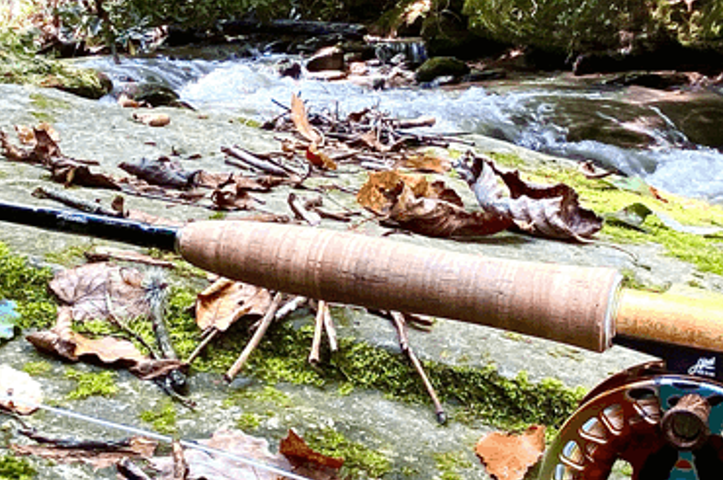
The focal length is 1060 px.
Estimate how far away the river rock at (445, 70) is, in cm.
280.2
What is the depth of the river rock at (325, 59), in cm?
286.5
